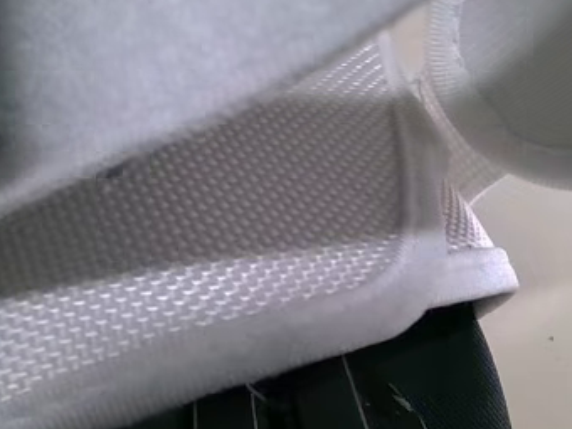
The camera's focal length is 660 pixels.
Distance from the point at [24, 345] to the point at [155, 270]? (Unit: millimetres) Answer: Approximately 17mm
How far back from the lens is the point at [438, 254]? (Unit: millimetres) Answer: Approximately 86mm
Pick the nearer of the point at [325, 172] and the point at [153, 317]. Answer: The point at [153, 317]
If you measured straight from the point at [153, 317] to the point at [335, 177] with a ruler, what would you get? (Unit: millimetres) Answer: Approximately 33mm
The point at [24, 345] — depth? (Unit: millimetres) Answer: Approximately 69mm
